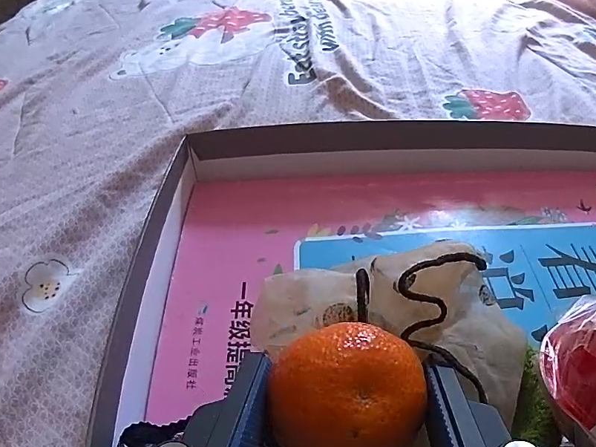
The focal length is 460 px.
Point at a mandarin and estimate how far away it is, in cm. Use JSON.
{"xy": [349, 399], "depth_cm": 9.7}
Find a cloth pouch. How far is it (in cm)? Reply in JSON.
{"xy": [410, 302], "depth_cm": 12.2}
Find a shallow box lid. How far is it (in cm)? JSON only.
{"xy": [416, 142], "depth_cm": 25.1}
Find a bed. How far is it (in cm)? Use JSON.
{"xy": [76, 153], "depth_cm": 26.3}
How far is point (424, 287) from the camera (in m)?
0.125
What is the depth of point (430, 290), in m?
0.125
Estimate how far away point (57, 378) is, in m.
0.155
